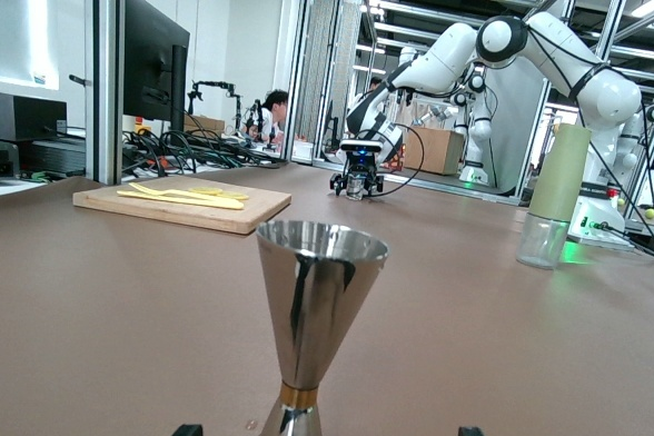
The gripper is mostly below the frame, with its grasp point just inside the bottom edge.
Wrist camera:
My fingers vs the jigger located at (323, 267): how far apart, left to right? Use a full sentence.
Relative to the jaws, the side-to-side position of the jigger located at (323, 267) is 0.1cm to the left.
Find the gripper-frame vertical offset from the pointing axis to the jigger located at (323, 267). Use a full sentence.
The TCP, moving up or down in the tool frame to center on the jigger located at (323, 267), needs to go 6.6cm up.
